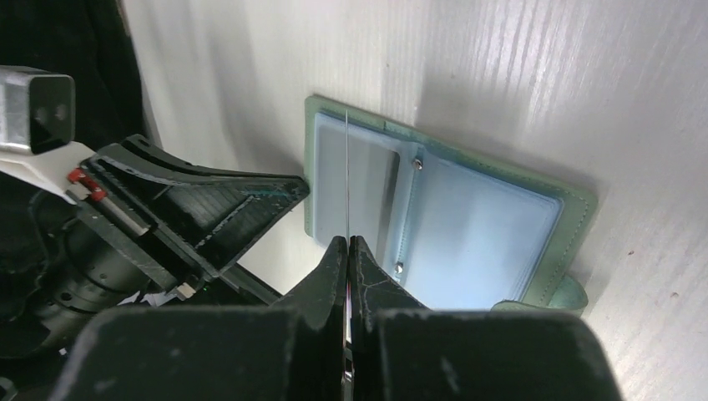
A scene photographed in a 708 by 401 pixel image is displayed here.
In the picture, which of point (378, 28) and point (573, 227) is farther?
point (378, 28)

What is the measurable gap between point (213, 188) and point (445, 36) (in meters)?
0.16

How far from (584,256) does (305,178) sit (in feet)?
0.55

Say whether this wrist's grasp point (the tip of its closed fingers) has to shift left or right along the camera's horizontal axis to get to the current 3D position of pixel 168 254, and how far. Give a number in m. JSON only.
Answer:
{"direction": "left", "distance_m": 0.112}

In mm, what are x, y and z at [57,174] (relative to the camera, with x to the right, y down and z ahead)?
(-163, -15, 198)

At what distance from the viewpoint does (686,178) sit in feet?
0.40

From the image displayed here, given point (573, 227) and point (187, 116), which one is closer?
point (573, 227)

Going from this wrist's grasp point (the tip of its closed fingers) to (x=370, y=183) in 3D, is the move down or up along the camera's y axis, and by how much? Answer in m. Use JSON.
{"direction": "up", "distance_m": 0.027}

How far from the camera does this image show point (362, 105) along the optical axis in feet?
0.65

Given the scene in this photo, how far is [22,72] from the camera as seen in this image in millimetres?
190

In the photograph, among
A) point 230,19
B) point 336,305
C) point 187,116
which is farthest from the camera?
point 187,116

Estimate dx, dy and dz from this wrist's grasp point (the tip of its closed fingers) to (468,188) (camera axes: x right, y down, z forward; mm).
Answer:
(57, -23, 21)

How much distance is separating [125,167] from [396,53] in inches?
6.40

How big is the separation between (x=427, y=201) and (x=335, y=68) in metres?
0.09

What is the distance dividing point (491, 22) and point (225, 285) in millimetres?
394

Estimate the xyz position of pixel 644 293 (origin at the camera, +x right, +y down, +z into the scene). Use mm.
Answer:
(118, 37, 145)

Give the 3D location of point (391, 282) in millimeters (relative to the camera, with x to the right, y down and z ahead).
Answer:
(10, 21, 94)

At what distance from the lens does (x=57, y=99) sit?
8.04 inches

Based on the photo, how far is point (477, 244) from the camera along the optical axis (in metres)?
0.18

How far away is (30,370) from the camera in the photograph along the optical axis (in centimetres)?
22.8

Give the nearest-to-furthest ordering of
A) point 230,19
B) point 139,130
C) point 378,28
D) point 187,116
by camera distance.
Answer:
point 378,28 < point 230,19 < point 187,116 < point 139,130

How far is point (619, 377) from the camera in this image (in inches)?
6.53

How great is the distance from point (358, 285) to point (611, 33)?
118 mm

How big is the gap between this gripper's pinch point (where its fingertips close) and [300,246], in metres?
0.16

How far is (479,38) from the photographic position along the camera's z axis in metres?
0.15

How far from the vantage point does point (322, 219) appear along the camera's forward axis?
25.2cm

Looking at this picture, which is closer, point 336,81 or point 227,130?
point 336,81
